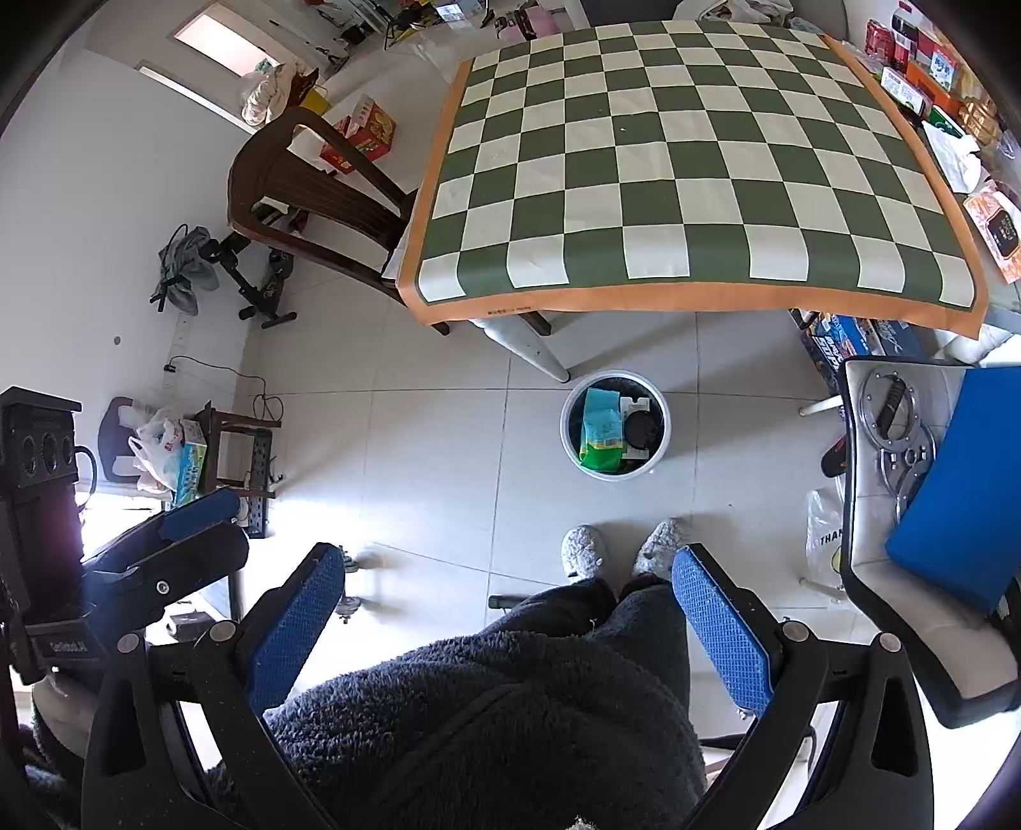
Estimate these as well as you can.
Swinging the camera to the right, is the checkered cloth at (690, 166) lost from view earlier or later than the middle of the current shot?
later
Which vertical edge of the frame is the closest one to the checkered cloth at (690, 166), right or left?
right
